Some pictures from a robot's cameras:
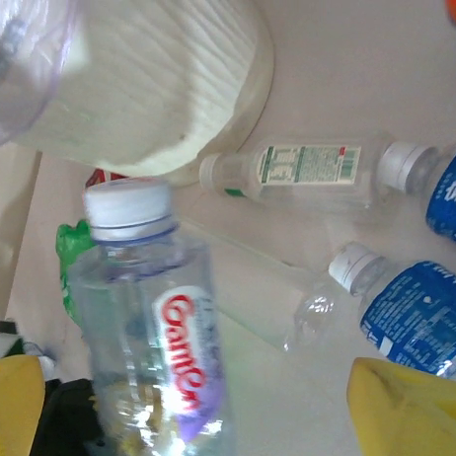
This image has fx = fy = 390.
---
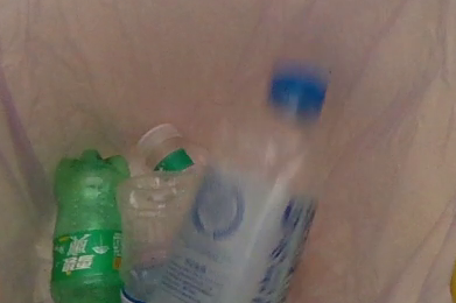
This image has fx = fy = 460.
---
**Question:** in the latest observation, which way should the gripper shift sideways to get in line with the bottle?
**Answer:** left

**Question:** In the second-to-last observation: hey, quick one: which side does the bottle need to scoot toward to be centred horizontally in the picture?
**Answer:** right

